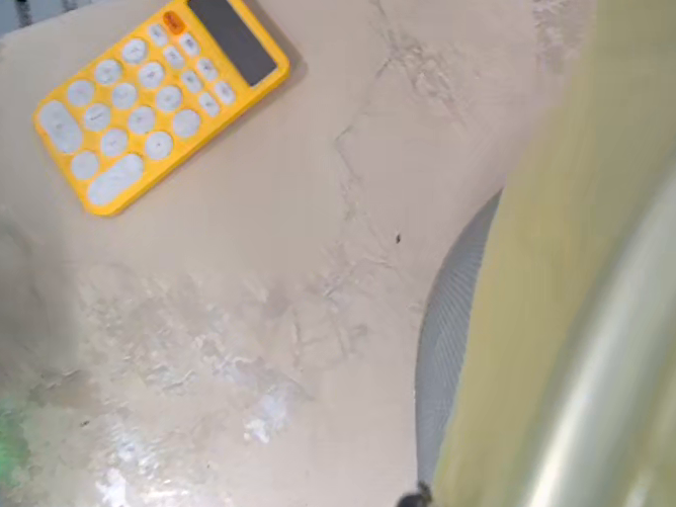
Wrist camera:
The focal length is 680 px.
Measured from the camera, the point at (129, 364) is 40.9 centimeters away.
From the look of it, the point at (147, 388) is 40.5 centimeters from the camera.
The camera is separated from the point at (312, 74) by 43.0 centimeters.
Straight-line distance, the point at (147, 388) to the point at (302, 418): 8.6 centimeters.
The point at (243, 307) appears at a camera distance of 40.5 centimeters.
